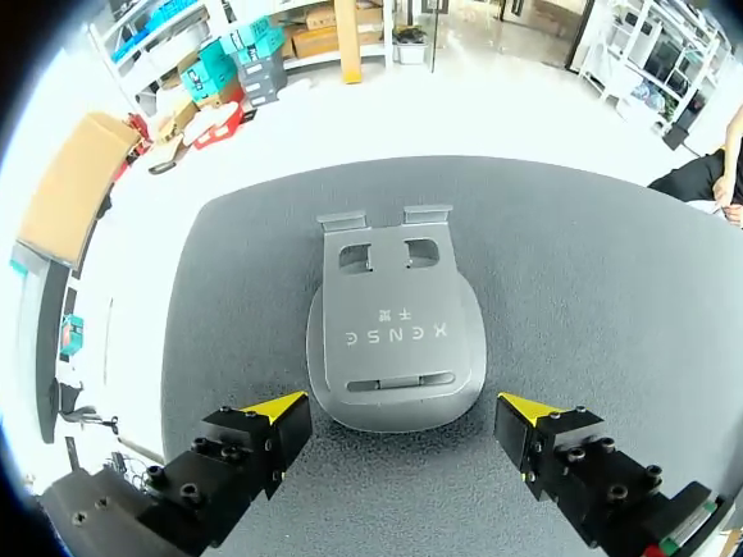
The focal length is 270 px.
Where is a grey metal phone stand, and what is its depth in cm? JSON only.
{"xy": [395, 336], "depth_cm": 10.4}
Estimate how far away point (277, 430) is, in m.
0.073
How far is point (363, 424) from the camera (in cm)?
11.0
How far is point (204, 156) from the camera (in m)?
1.182
